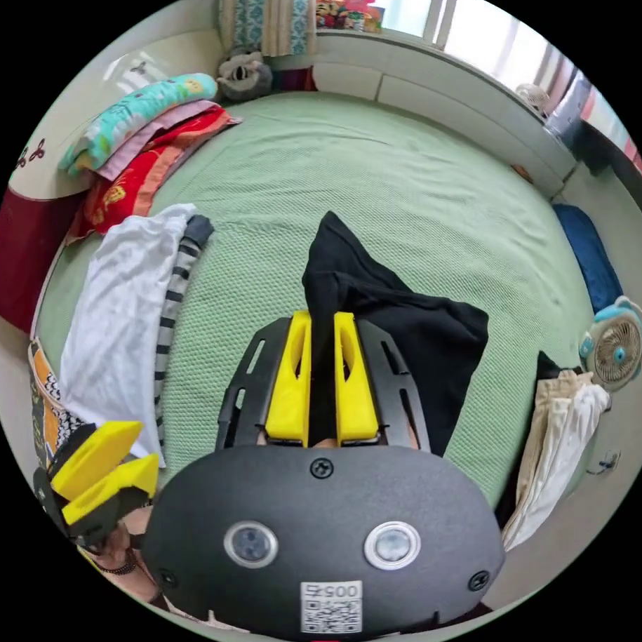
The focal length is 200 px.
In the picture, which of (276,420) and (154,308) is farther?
(154,308)

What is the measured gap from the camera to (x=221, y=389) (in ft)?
0.655

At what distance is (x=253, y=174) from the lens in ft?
1.001

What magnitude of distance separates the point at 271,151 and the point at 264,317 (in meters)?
0.391

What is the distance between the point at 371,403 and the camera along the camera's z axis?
0.223 ft

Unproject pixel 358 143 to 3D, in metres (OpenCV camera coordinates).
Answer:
(0.088, -0.440, 0.363)

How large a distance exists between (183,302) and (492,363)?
1.427 ft

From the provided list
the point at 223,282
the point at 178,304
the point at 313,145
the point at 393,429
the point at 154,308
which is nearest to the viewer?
the point at 393,429

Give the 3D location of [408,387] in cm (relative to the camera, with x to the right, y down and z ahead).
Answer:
(3.5, 2.7, 7.1)

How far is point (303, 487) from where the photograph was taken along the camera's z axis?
0.134 feet

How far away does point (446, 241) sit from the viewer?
10.60 inches

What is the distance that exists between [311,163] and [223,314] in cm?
33.1

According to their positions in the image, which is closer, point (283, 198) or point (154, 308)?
point (154, 308)

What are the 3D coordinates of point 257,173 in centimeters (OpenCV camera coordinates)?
(-12.6, -28.3, 30.5)

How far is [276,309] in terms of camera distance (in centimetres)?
22.5

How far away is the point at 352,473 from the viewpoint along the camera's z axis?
0.044m

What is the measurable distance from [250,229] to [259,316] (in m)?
0.134

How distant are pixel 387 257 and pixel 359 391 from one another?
0.739 ft

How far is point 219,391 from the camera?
19.8 cm

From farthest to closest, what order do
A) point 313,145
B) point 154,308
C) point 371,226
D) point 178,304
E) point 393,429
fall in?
point 313,145 → point 371,226 → point 178,304 → point 154,308 → point 393,429

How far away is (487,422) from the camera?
0.615 ft

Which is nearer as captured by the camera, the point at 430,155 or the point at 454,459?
the point at 454,459

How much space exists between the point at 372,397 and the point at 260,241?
0.824 ft
